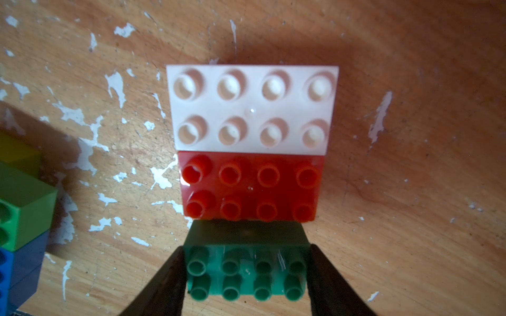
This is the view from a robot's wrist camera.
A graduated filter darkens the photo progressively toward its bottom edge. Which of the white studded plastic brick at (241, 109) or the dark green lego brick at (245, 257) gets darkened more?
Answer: The dark green lego brick.
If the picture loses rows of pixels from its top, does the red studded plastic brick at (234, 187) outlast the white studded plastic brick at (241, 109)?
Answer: Yes.
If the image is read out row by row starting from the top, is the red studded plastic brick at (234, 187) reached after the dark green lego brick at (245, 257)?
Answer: No.
